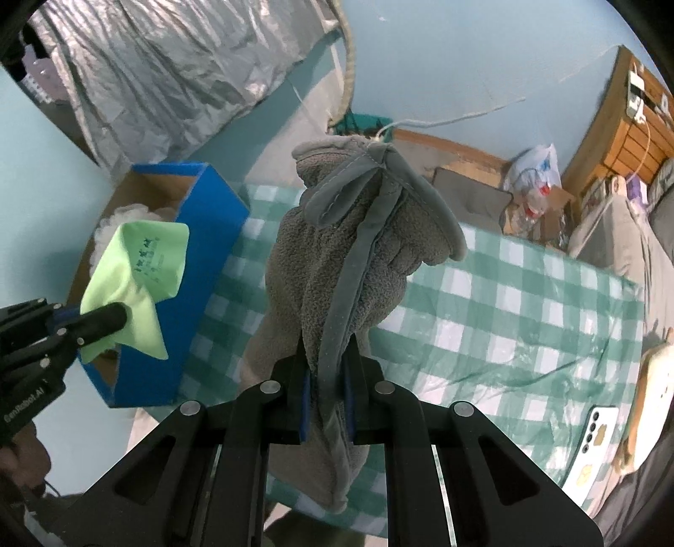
Pixel (422, 368) vs pixel (506, 134), which is nearer the lens?

Pixel (422, 368).

quick q: pixel (316, 418) farther from cam than pixel (169, 195)? Write 1 for yes and 0 for no.

0

How far away does pixel (393, 209) sit from the point where this was shot? No need to be exact. Don't use digits.

Eight centimetres.

